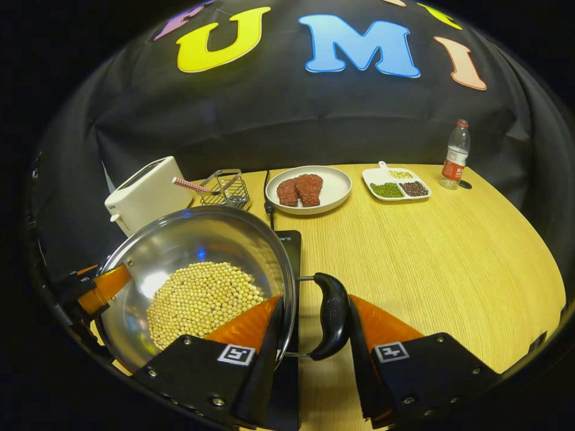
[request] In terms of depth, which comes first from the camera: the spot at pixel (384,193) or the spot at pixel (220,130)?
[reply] the spot at pixel (384,193)
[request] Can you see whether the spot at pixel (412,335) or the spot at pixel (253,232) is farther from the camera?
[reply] the spot at pixel (253,232)
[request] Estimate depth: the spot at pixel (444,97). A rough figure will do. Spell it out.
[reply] three hundred thirty-nine millimetres
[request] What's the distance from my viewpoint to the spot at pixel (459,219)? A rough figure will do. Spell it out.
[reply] two hundred ninety-six millimetres
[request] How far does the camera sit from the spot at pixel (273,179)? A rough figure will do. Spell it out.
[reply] four hundred eighty-four millimetres
